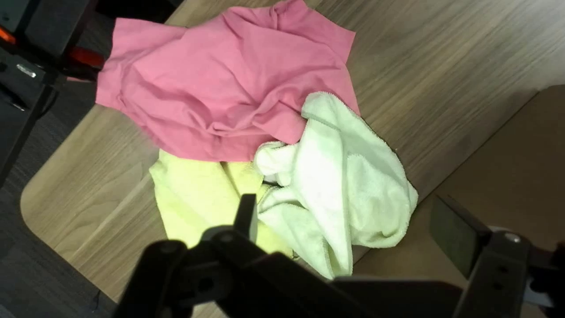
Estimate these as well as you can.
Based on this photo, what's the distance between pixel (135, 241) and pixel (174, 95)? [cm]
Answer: 21.7 centimetres
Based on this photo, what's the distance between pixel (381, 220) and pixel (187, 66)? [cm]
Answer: 28.0 centimetres
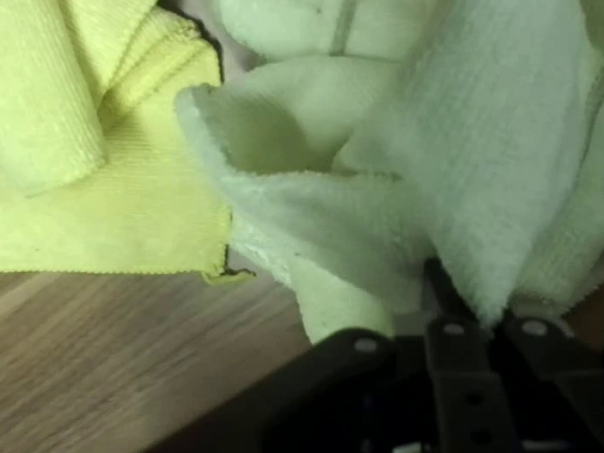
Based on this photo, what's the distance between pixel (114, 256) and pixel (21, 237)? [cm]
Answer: 3.9 centimetres
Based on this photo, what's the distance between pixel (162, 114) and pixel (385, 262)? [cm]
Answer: 12.3 centimetres
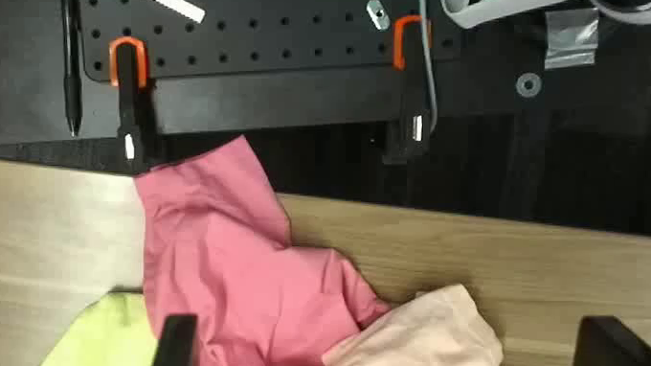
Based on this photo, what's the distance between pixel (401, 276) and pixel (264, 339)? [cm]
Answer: 13.9 centimetres
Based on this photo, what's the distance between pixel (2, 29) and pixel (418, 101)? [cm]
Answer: 34.7 centimetres
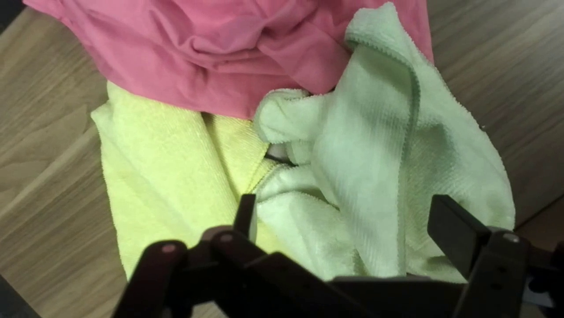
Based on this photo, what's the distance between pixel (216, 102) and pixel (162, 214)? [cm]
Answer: 10.9 centimetres
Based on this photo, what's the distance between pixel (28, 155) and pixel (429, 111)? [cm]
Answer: 33.0 centimetres
